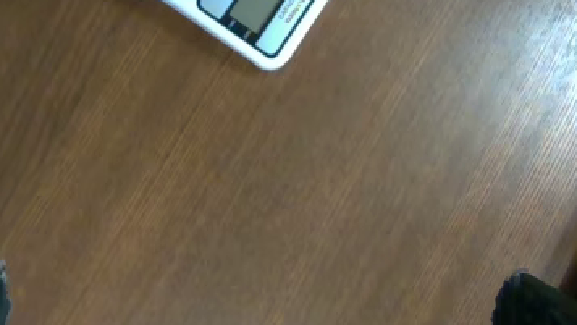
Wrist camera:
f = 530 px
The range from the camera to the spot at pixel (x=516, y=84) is 33.5 centimeters.
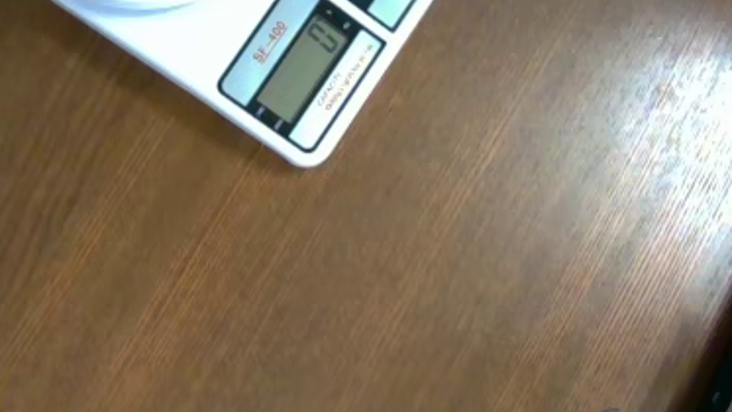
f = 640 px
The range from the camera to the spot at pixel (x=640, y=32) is 35.8 centimeters.
